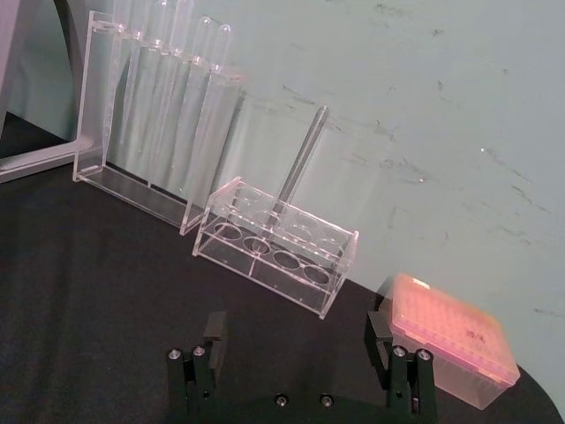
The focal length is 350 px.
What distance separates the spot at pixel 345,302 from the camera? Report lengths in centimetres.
39.9
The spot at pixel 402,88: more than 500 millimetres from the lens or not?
No
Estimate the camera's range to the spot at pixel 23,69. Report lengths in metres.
0.473
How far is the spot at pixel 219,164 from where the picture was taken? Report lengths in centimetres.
43.7
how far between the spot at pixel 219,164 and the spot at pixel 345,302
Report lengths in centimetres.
22.6
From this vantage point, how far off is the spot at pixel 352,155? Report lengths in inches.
15.2
